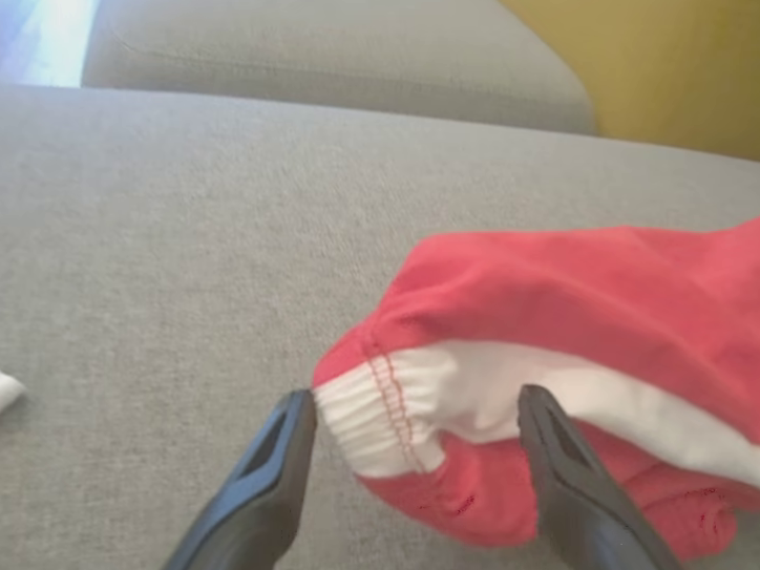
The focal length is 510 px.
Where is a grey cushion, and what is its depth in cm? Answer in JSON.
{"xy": [352, 33], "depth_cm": 51.5}
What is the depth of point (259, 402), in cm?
16.8
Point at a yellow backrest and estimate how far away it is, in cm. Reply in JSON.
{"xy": [724, 50], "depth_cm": 54.8}
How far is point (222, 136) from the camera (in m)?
0.28
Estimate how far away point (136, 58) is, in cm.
44.3
